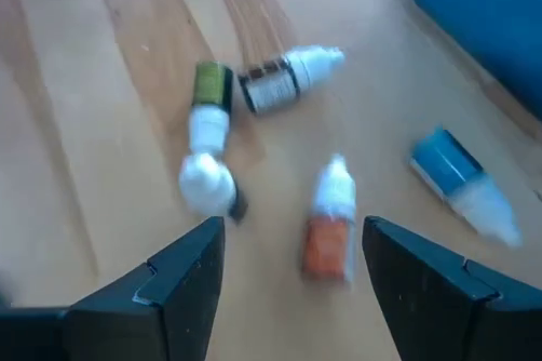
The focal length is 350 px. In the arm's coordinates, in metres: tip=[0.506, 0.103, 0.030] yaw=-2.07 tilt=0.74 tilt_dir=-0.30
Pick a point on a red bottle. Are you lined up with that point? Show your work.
Red bottle: pixel (327, 230)
Spot straight below the gripper: (307, 249)
Error right in the image ≈ 0.008 m
Error up in the image ≈ 0.007 m
Image right, in the arm's axes = (cos(yaw), sin(yaw)) = (cos(-2.07), sin(-2.07)) = (-0.479, -0.878)
Image up, in the arm's axes = (-sin(yaw), cos(yaw)) = (0.878, -0.479)
Move = error right × image right + error up × image up = 0.008 × (-0.479, -0.878) + 0.007 × (0.878, -0.479) = (0.002, -0.010) m
Target = tip + move = (0.506, 0.103) + (0.002, -0.010) = (0.508, 0.093) m
Distance to move = √(0.002² + (-0.010)²) = 0.010 m
Lined up (within 0.02 m)? 0.010 < 0.02, so yes
